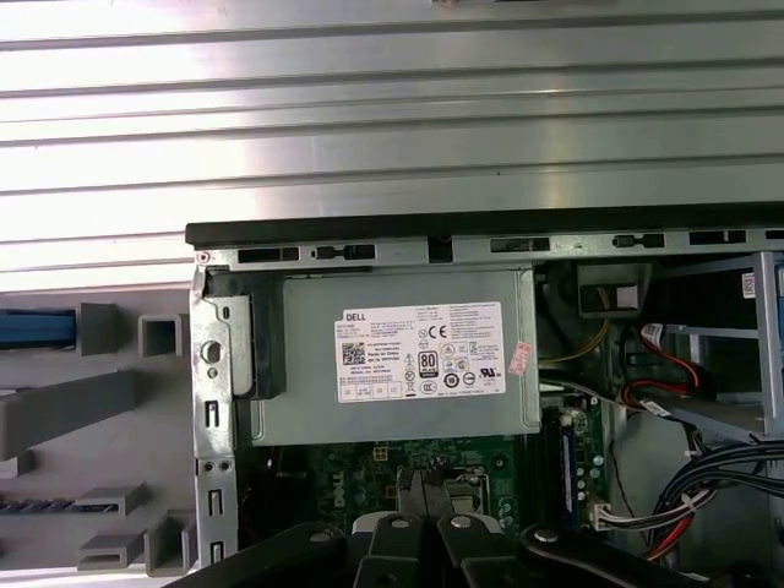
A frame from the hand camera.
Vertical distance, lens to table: 37.7 cm
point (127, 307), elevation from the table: 0.0 cm
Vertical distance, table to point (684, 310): 9.4 cm
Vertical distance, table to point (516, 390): 15.4 cm
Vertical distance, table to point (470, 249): 16.5 cm
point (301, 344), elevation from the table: 15.5 cm
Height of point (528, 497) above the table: 1.6 cm
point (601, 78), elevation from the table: 0.0 cm
